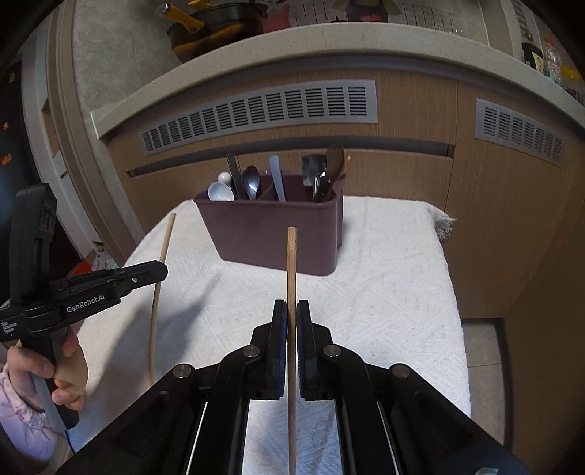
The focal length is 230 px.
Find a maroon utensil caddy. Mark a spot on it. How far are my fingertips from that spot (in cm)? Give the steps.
Where the fingertips would meet: at (293, 309), depth ≈ 12.9 cm
Maroon utensil caddy: at (246, 231), depth ≈ 27.3 cm
Ahead = object depth - fingertip depth = 27.3 - 12.9 = 14.4 cm
Right of the fingertips ≈ -5.6 cm
Down from the fingertips ≈ -5.6 cm
Total distance = √(ahead² + right² + down²) = √(14.4² + (-5.6)² + (-5.6)²) = 16.4 cm
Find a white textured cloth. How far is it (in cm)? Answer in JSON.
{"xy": [387, 304], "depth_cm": 23.3}
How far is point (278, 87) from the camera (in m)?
0.330
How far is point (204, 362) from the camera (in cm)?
20.7
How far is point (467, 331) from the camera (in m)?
0.596
